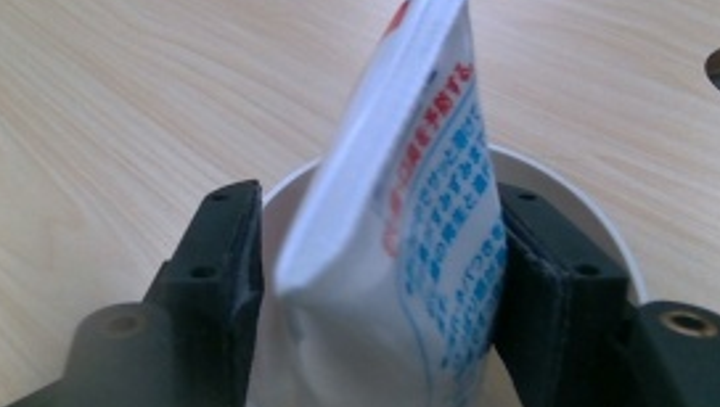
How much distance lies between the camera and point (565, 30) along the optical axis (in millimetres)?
308

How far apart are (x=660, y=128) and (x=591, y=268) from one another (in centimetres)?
21.4

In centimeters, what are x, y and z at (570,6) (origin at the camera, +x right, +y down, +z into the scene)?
(11.4, -10.8, 32.1)

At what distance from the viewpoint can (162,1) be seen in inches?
13.73

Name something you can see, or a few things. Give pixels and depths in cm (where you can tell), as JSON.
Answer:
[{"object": "tube", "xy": [419, 273], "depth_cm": 6.9}, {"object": "cup", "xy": [565, 207]}]

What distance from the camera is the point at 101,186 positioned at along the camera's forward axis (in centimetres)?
25.4

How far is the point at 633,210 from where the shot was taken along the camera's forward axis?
23.5cm

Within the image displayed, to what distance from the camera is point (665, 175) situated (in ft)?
0.805

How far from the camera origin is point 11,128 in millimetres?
282

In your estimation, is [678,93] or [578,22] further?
[578,22]

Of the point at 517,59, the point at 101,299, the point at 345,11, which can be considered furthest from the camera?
the point at 345,11

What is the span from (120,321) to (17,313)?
185 mm

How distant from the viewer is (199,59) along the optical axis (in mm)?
309

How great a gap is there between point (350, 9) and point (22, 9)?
21.4cm

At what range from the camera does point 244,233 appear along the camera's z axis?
85 millimetres

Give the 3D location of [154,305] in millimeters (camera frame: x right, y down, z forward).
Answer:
(-26, 13, 71)

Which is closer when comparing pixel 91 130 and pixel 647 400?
pixel 647 400

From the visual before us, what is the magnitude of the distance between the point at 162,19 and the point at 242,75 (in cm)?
7.9
